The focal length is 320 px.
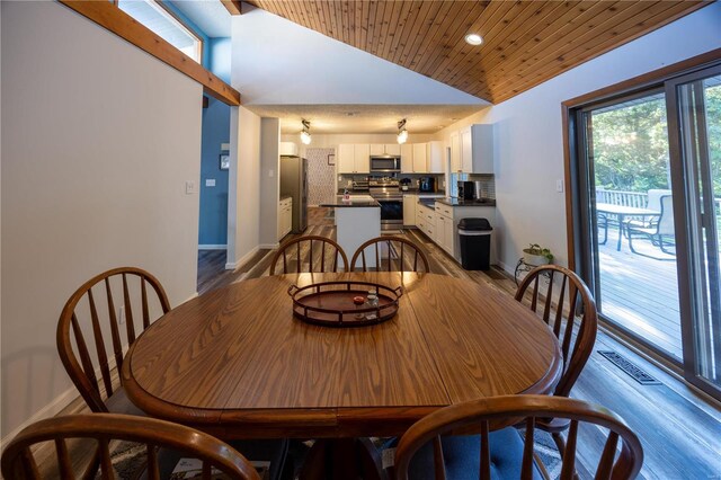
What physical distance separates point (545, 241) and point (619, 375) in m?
1.64

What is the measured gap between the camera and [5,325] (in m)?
1.48

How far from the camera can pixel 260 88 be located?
4.57 m

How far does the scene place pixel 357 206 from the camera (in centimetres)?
421

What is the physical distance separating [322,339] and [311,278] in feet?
2.24

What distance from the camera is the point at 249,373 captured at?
809 mm

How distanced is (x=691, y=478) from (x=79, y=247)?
10.4ft

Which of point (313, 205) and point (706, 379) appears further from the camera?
point (313, 205)

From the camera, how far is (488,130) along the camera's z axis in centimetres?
450

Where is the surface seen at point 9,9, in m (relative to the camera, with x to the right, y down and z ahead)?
(-1.62, -1.07, 1.49)

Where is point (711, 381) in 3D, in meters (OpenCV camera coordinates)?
(2.01, 0.81, 1.84)

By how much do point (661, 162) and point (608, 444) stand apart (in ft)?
8.09

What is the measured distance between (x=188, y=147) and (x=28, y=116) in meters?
1.48

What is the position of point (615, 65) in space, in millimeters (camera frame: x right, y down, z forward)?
(1910, -1303, 2410)

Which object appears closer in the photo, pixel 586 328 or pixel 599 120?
pixel 586 328

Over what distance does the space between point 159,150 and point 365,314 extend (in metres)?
2.40

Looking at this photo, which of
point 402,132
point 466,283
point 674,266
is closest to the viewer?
point 466,283

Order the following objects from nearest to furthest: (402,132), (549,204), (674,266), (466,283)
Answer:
(466,283) → (674,266) → (549,204) → (402,132)

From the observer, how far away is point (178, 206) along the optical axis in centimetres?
290

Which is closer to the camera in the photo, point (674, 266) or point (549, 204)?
point (674, 266)

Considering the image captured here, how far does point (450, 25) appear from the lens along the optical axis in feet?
10.1

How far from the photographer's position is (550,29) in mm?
2596

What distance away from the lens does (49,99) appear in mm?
1661
